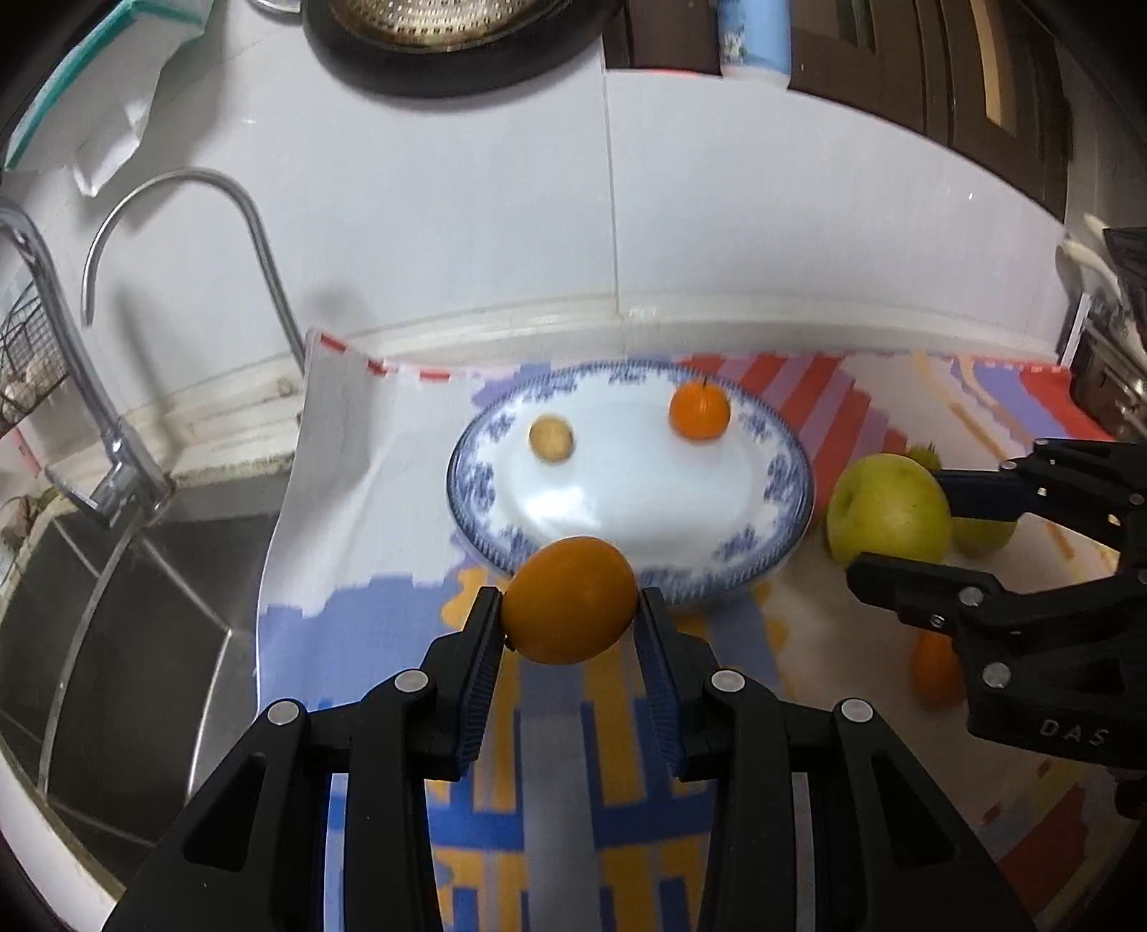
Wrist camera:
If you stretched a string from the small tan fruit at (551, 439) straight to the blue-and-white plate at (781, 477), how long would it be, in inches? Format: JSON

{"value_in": 5.4}

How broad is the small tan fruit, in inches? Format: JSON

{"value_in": 1.2}

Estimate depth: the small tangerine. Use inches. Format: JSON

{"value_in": 10.3}

